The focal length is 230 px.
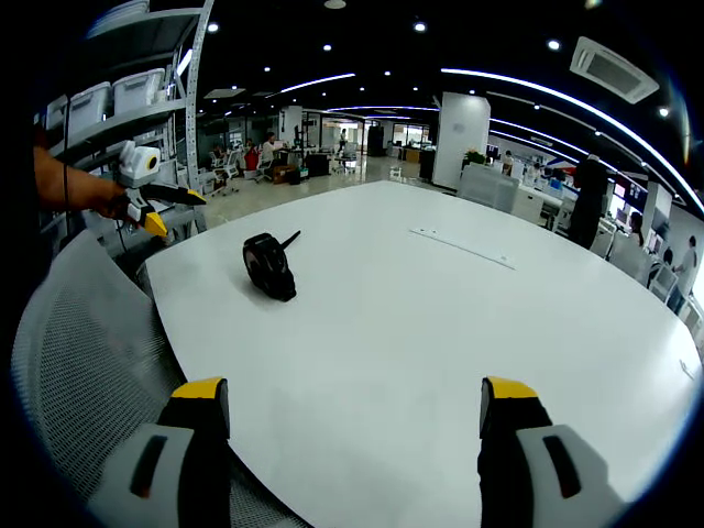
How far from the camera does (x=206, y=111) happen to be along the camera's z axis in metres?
4.19

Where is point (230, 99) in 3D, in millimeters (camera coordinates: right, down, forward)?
(-3266, -4519, 4196)

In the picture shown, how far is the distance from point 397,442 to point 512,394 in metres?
0.14

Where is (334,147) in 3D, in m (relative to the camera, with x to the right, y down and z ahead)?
(-0.499, -3.074, 5.194)

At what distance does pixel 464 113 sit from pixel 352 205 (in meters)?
5.36

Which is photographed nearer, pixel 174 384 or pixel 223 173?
pixel 174 384

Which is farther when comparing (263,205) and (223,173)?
(223,173)

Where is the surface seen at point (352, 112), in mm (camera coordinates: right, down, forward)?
(-69, -4355, 5311)

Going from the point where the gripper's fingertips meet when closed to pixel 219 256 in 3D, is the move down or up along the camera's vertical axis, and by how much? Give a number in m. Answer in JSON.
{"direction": "up", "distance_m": 0.094}

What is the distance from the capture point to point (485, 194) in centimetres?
142.5

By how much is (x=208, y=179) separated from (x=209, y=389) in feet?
15.75

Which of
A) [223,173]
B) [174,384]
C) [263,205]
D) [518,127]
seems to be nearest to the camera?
[174,384]

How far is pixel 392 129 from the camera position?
5.33 m

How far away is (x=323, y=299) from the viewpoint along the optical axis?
34.8cm

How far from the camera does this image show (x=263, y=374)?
0.23m

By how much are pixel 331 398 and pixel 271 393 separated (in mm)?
65

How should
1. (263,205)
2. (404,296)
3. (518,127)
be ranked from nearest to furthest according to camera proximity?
(404,296)
(263,205)
(518,127)

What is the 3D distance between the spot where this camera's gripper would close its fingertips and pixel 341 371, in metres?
0.13

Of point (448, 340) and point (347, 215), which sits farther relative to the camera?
point (347, 215)

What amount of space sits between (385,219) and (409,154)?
5.73 metres

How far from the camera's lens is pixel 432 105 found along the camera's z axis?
15.086ft

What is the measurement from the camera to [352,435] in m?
0.18

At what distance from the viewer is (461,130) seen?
4237 millimetres

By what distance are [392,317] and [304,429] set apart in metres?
0.19

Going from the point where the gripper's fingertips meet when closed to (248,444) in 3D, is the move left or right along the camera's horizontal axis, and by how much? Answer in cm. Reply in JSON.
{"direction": "left", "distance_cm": 10.5}

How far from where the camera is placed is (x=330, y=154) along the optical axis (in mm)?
4932

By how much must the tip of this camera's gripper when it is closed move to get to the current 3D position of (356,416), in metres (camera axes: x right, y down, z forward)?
(-0.002, 0.080, 0.072)
